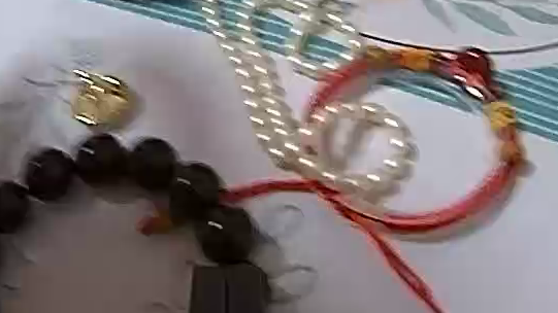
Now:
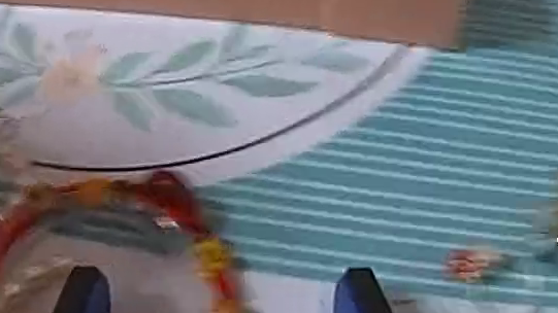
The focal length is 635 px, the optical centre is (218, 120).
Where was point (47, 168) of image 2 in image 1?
[373, 39]
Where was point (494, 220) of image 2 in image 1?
out of view
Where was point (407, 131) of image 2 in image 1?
out of view
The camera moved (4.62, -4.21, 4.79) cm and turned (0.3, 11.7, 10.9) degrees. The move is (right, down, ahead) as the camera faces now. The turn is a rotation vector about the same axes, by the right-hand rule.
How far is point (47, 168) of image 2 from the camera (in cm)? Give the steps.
Match in image 1: (373, 39)
Lens distortion: small
Corrected for the turn = (373, 39) rotated by (-0.3, -11.7, -10.9) degrees = (224, 29)
Disparity in x = 224 - 47 = 177 px
Pixels from centre = 224 - 218 = 6 px
Depth = (focal length * move right - pixels from centre * move ahead) / disparity = (635 * 4.62 - 6 * 4.79) / 177 = (2933.7 - 28.74) / 177 = 2904.96 / 177 = 16.4 cm
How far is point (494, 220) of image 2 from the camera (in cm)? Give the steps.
Match in image 1: out of view, so can't triangulate
Depth by eye ~ 13.6 cm
